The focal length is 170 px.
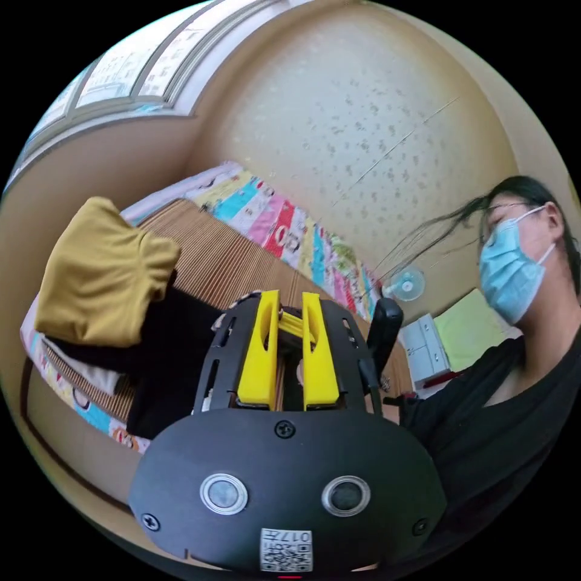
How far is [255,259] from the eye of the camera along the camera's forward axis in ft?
2.462

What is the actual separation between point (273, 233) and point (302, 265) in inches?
9.85

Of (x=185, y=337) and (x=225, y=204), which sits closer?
(x=185, y=337)

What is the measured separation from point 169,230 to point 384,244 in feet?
5.601

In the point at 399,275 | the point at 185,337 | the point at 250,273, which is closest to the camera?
the point at 185,337

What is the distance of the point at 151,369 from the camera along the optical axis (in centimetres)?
24.3

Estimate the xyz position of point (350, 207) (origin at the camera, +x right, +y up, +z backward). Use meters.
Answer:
(0.500, 0.772, -1.307)

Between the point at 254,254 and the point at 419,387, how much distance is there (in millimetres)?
2761

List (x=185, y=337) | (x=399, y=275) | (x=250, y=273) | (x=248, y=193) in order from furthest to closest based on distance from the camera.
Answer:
1. (x=399, y=275)
2. (x=248, y=193)
3. (x=250, y=273)
4. (x=185, y=337)

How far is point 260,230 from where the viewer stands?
88.7cm

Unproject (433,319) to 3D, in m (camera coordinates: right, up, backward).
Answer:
(2.139, -0.337, -2.057)

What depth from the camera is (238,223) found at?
0.805 meters

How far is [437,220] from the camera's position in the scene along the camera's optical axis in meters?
1.201

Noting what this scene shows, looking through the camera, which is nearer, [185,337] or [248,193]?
[185,337]

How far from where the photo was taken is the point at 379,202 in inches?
48.32

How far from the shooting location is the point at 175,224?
555 mm

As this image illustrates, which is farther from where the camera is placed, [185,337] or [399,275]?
[399,275]

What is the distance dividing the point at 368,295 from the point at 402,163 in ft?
3.854

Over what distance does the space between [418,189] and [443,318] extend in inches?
73.98

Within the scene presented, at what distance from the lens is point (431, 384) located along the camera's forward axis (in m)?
1.728

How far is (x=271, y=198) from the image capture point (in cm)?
118.6

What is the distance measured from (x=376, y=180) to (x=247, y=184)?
1.023 metres

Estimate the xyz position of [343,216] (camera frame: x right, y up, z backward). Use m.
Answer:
(0.448, 0.710, -1.374)
